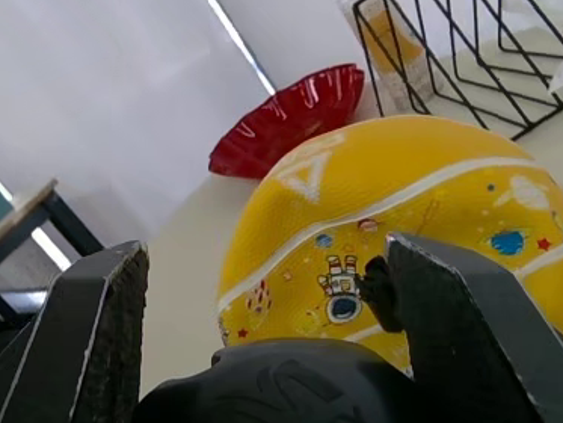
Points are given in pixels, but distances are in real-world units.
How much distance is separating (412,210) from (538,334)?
0.604 ft

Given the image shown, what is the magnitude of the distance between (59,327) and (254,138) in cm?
78.8

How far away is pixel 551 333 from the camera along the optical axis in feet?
0.23

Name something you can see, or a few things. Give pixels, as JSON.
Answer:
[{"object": "small black fitting", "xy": [376, 290]}]

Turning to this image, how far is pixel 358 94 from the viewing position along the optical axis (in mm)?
712

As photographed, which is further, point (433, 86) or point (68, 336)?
point (433, 86)

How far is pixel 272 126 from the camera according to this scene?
846 mm

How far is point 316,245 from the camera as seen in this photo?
0.27m

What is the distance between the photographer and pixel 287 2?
2.982ft

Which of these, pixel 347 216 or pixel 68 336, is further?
pixel 347 216

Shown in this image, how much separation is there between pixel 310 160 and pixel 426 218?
58 mm

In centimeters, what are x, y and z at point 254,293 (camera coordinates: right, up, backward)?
(-1.3, -3.9, -27.8)

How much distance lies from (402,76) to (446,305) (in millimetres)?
558

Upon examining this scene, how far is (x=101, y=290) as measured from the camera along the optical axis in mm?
71

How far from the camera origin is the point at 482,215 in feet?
0.80

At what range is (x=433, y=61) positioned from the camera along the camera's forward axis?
24.22 inches

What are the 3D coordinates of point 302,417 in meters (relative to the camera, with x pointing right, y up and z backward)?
(0.002, -0.024, -0.070)

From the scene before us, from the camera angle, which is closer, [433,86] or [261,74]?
[433,86]
